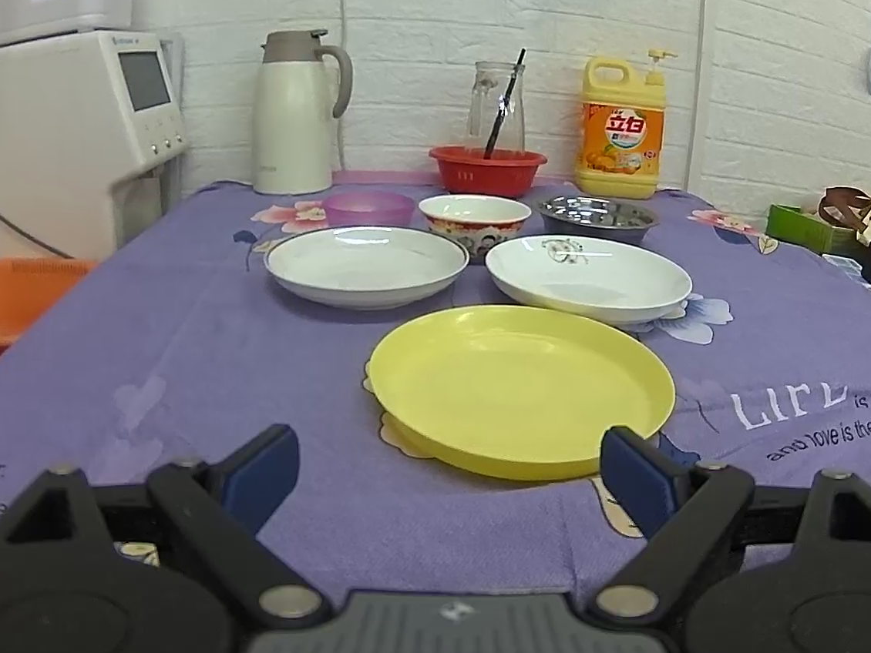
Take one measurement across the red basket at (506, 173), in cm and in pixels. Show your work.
True size ≈ 14.3 cm
Edges: (440, 168), (535, 176)
Size in pixels = √((535 − 440)² + (176 − 168)²) = 95 px
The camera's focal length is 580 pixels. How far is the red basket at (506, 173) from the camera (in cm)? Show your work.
Distance = focal length × true size / size in pixels = 580 × 14.3 / 95 = 87.3 cm
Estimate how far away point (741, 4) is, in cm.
93.4
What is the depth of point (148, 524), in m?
0.083
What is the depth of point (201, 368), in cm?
34.6
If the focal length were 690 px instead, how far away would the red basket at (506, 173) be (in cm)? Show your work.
Distance = focal length × true size / size in pixels = 690 × 14.3 / 95 = 103.9 cm
